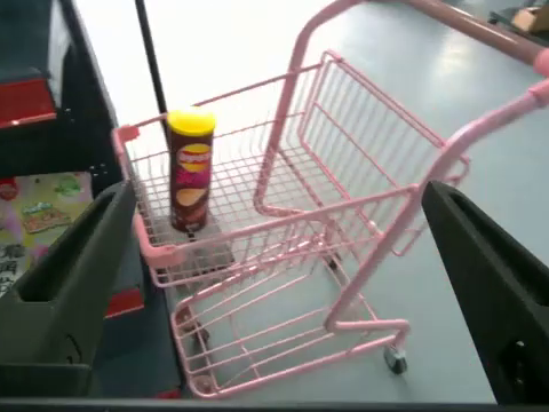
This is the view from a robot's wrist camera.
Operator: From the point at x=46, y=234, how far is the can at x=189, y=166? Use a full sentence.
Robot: distance from the point at x=46, y=234 to the can at x=189, y=166 is roughly 11.5 inches
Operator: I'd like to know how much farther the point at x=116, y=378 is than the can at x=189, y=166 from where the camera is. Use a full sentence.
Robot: The distance from the camera to the point at x=116, y=378 minus the distance to the can at x=189, y=166 comes out to 15.2 inches.
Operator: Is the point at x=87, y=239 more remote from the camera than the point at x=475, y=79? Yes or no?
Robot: No.
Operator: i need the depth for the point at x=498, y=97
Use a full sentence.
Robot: The point at x=498, y=97 sits 89.4 inches from the camera.
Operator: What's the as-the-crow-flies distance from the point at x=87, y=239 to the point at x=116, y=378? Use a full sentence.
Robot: distance from the point at x=87, y=239 to the point at x=116, y=378 is roughly 39.9 inches
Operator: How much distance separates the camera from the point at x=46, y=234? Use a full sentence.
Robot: From the lens, the point at x=46, y=234 is about 24.5 inches away.
